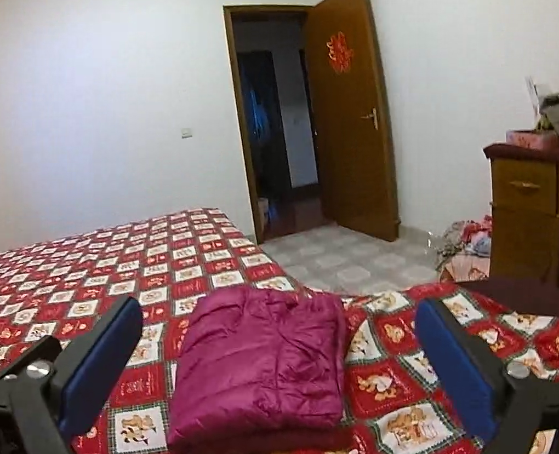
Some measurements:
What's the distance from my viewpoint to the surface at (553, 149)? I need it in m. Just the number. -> 0.70
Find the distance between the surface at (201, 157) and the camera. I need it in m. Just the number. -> 2.40
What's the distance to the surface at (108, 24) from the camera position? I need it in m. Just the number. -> 1.91
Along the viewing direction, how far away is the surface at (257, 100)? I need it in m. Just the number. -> 3.15
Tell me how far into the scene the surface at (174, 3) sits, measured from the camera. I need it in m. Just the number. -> 2.07
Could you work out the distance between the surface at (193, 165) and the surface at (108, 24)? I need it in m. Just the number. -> 1.27
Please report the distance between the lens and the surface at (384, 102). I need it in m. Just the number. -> 2.11
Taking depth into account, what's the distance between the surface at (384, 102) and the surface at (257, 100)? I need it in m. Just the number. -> 1.45
